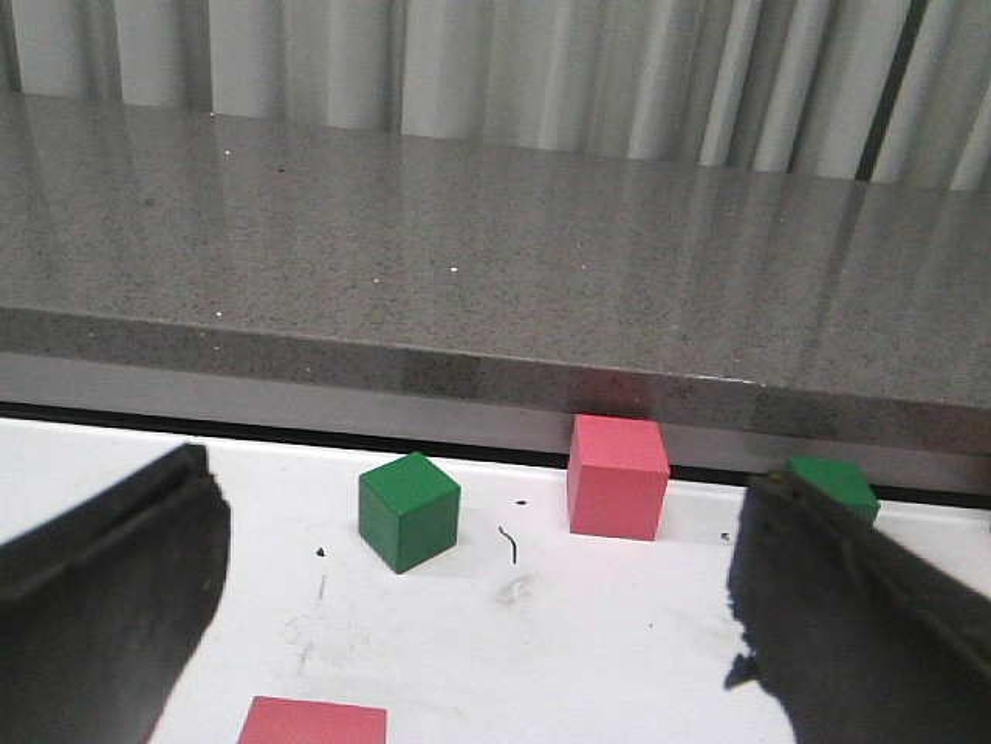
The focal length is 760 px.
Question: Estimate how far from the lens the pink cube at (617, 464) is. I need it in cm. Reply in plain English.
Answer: 50.4 centimeters or so.

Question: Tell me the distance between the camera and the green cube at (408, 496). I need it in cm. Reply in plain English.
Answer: 47.3 centimeters from the camera.

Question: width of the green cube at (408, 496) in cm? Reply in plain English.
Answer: Somewhere near 7.4 centimeters.

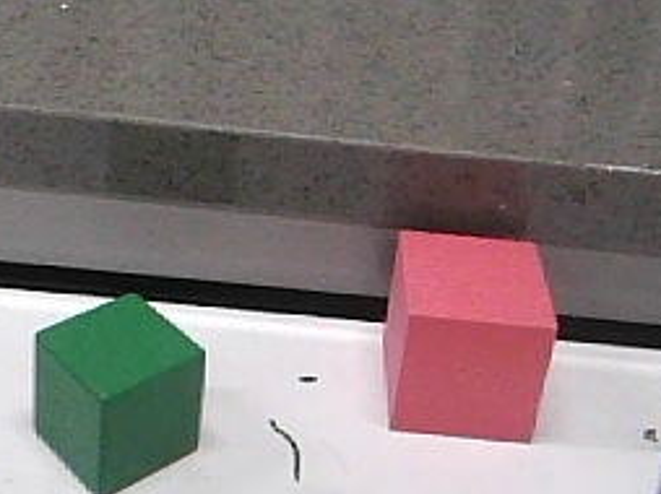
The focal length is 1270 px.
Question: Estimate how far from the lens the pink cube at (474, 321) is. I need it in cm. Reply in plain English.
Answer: 50.0 centimeters or so.

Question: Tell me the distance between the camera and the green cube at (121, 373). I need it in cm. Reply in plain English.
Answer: 47.1 centimeters from the camera.

